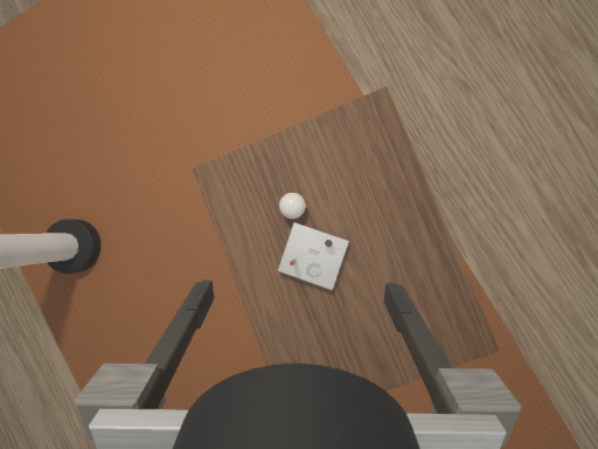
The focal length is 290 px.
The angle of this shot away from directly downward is 5 degrees.
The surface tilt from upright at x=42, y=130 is 90 degrees.
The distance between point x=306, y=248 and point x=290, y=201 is 7.7 centimeters.
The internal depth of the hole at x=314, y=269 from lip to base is 1.0 centimeters.
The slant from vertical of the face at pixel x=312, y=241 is 89 degrees.
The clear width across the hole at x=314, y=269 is 2.3 centimeters.
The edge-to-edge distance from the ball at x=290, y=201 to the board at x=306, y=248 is 0.6 centimeters.
